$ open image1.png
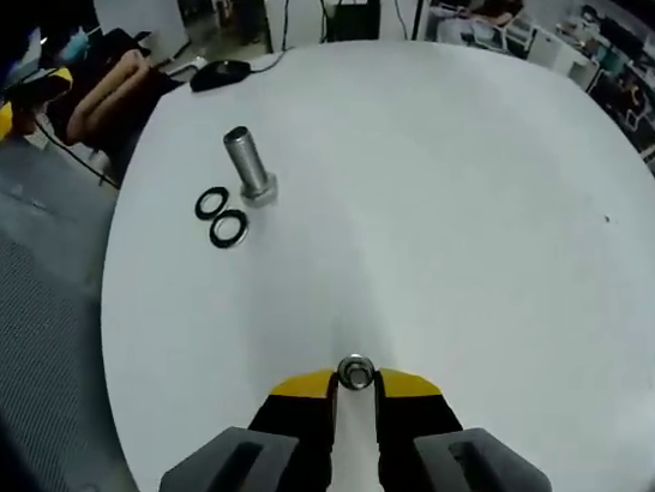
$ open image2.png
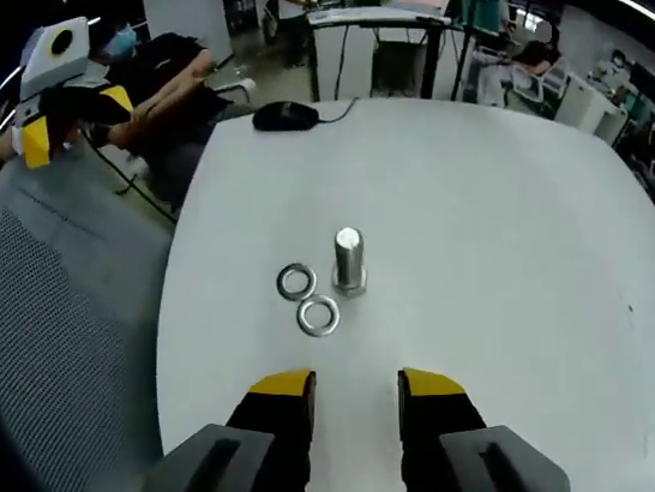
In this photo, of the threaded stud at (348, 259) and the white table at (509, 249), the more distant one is the white table.
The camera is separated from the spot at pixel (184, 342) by 0.201 m.
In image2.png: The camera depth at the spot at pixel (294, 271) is 0.232 m.
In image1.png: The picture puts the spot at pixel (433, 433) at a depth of 0.055 m.
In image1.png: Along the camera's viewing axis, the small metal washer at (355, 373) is 0.120 m out.
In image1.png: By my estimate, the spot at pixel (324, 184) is 0.210 m from the camera.
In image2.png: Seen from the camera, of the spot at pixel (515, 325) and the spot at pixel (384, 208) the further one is the spot at pixel (384, 208).
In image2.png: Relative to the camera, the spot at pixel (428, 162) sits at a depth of 0.309 m.
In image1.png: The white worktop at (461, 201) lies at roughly 0.194 m from the camera.
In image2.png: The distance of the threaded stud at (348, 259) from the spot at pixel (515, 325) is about 0.172 m.
